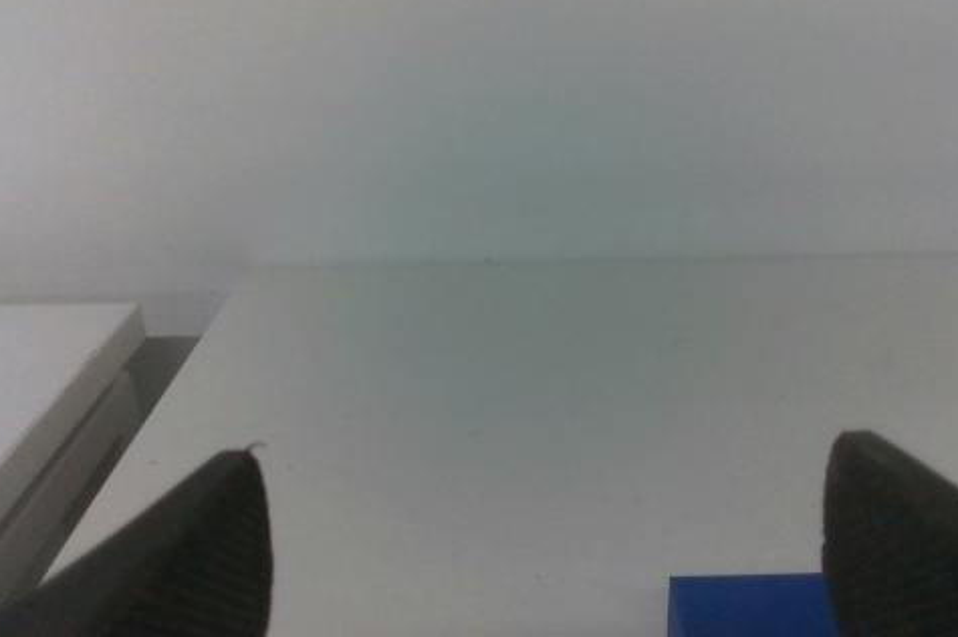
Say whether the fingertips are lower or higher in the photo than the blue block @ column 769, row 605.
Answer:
In the photo, the fingertips appear higher than the blue block @ column 769, row 605.
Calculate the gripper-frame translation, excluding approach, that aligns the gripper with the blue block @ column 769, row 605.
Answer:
The gripper is lined up with the blue block @ column 769, row 605 once it moves 79 mm right and 135 mm down.
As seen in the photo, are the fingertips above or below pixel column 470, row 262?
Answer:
The fingertips appear below pixel column 470, row 262 in the photo.
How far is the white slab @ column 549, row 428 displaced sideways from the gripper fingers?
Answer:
Centering the tool tip on the white slab @ column 549, row 428 calls for a sideways translation of 14 mm right.
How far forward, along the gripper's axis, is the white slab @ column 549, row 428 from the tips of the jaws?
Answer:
In the gripper's forward direction, the gap from the tips to the white slab @ column 549, row 428 measures 310 mm.
